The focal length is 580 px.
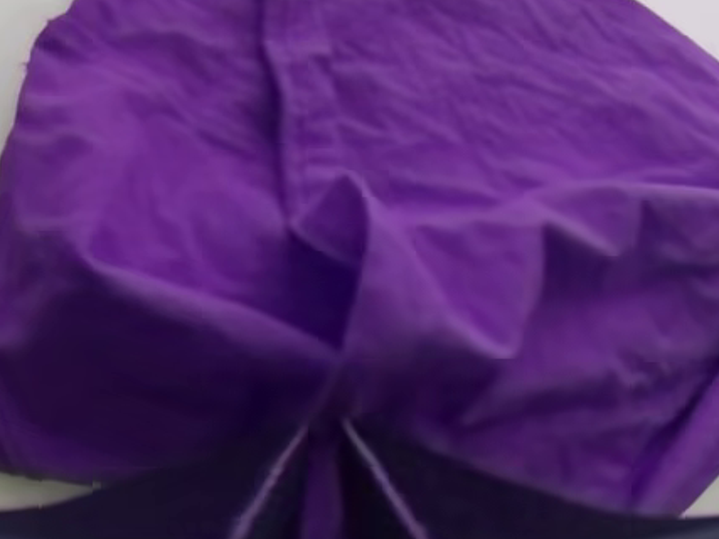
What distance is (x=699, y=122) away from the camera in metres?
0.288

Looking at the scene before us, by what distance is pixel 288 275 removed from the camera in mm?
168

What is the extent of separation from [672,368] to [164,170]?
0.224 meters

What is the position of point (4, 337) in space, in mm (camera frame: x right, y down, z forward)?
(-84, 16, 119)

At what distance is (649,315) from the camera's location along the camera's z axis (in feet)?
0.741

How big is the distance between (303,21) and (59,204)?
0.347ft

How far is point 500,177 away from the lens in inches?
8.37

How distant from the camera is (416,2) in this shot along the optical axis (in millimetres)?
213

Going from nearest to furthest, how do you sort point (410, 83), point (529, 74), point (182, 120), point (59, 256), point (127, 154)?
point (59, 256) → point (127, 154) → point (182, 120) → point (410, 83) → point (529, 74)

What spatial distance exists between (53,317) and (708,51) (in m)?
0.448

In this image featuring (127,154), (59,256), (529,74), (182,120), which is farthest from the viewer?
(529,74)

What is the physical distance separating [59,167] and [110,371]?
2.10 inches

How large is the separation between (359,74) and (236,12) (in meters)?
0.047

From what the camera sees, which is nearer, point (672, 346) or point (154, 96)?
point (154, 96)

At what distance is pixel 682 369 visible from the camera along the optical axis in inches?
9.37

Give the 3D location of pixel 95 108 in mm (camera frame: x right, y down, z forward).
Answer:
(-73, -46, 146)

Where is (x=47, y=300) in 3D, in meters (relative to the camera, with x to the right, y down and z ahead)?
(-0.070, 0.007, 0.118)

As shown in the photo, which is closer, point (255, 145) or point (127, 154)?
point (127, 154)

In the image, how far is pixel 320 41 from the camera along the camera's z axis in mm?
187

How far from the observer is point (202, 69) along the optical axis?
0.172 meters

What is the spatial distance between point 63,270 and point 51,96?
5.6cm

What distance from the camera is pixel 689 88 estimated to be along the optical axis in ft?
1.006

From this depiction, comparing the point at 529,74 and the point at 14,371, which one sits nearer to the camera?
the point at 14,371
